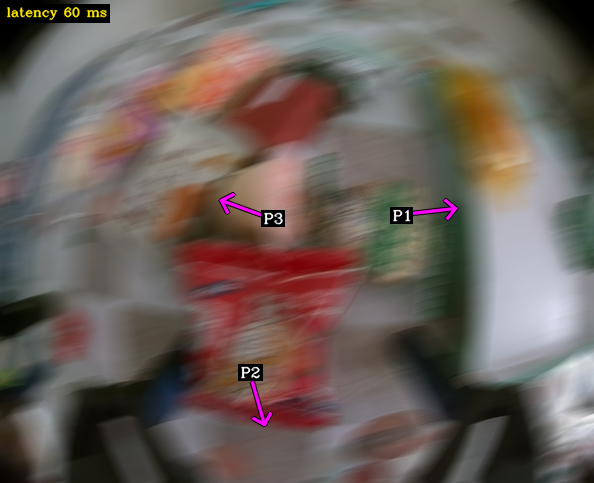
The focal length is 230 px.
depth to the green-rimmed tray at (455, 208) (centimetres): 11.0
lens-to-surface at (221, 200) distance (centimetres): 9.5
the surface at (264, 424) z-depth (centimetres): 10.5
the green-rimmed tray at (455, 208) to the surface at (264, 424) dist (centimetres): 16.7
